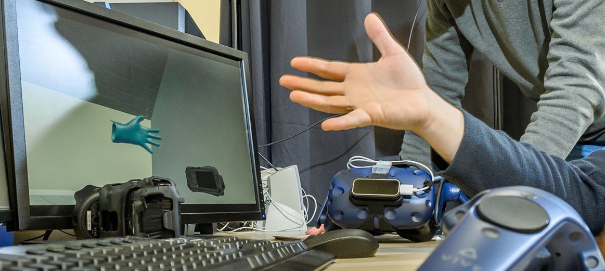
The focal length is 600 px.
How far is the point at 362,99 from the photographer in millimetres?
762

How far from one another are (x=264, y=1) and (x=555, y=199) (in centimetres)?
175

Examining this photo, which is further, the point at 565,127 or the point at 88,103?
the point at 565,127

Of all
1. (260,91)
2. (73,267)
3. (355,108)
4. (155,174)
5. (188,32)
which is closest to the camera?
(73,267)

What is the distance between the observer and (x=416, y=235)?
1135 mm

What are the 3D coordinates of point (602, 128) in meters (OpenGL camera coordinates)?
(0.72, 0.02, -1.39)

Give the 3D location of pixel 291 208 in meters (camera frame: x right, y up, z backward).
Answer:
(-0.03, -0.18, -1.56)

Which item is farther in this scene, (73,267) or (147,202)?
(147,202)

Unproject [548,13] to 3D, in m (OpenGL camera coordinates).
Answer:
(0.58, 0.29, -1.33)

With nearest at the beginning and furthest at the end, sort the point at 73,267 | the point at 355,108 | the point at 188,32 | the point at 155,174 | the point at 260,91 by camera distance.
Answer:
the point at 73,267 → the point at 355,108 → the point at 155,174 → the point at 188,32 → the point at 260,91

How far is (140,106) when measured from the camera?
0.98m

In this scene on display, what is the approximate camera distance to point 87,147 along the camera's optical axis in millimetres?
890

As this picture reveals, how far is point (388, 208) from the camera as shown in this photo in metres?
1.12

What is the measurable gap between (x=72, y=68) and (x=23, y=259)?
0.50 metres

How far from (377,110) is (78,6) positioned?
1.54 feet

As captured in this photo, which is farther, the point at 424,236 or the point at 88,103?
the point at 424,236

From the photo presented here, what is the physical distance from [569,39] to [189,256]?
93cm

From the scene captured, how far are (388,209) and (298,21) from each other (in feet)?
3.50

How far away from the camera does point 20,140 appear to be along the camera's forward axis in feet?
2.54

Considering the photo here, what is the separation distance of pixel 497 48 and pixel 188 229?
2.96 ft

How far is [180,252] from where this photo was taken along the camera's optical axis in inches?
21.2

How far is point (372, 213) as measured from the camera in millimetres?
1131

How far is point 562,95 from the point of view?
3.56 feet
